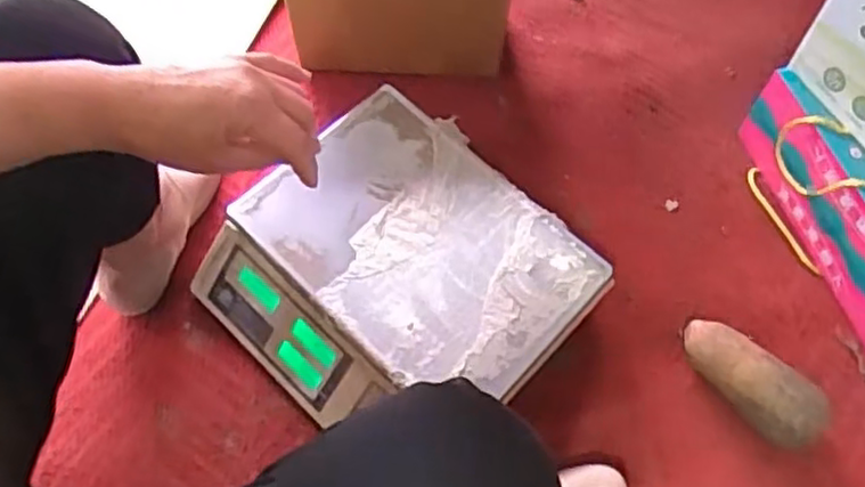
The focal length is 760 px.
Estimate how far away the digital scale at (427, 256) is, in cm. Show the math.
Edges: (270, 171), (518, 392)
True span ≈ 35.2 cm
Span in the image = √((518 - 270)² + (392 - 171)²) = 332 px
Depth = focal length · true span / span in the image = 760 · 35.2 / 332 = 80.6 cm
